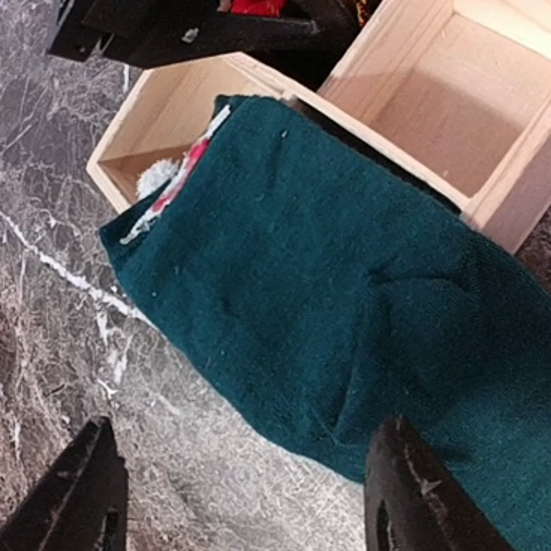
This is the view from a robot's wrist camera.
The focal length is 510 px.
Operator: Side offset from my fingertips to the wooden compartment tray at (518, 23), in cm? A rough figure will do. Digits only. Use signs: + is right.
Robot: 10
